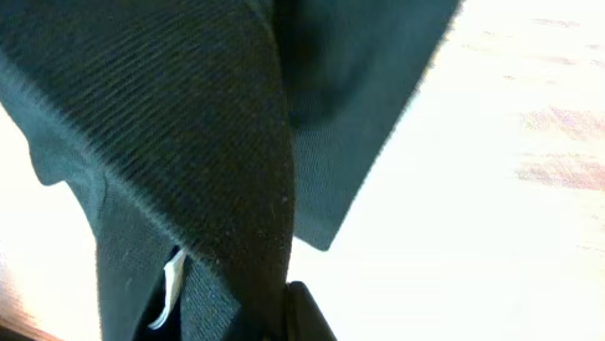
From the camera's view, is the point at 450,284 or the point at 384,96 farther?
the point at 450,284

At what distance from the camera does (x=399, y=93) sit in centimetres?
18.3

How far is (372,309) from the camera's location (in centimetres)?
24.6

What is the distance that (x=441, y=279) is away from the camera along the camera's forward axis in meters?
0.221

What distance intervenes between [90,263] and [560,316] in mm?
325

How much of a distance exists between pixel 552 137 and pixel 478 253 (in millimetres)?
67

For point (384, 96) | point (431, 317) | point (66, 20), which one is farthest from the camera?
point (431, 317)

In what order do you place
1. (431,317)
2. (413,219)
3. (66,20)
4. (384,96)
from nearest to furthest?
1. (66,20)
2. (384,96)
3. (413,219)
4. (431,317)

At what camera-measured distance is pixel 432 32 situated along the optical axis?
0.549 feet

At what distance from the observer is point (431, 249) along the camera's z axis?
215 mm

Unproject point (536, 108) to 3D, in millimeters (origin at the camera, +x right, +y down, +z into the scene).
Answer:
(95, -25, 169)

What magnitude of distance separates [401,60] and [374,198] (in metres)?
0.072

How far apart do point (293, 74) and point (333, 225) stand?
0.087m

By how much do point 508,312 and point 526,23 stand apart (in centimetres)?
14.5

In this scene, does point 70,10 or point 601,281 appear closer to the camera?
point 70,10

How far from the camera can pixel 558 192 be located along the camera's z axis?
18.1 cm

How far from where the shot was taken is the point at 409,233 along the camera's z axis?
215mm

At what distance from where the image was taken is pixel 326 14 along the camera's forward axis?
17.4 centimetres

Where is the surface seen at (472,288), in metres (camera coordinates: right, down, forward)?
(0.088, 0.061, 0.217)

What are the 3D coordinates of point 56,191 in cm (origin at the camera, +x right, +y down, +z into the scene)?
(-18.8, 1.6, 29.7)

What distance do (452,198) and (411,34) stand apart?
0.080 m

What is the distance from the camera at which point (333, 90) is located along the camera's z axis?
189 mm

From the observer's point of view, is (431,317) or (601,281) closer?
(601,281)
